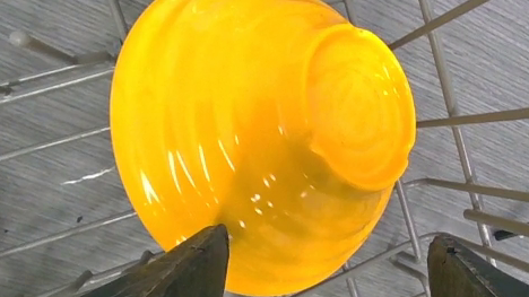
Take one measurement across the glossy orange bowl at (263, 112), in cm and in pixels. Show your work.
Physical span ≈ 9.9 cm
Edge pixels: (122, 49), (381, 213)
Apparent span = √((381 - 122)² + (213 - 49)²) = 307 px
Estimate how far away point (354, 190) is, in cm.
15.3
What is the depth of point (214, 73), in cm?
14.4
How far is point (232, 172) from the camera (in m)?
0.146
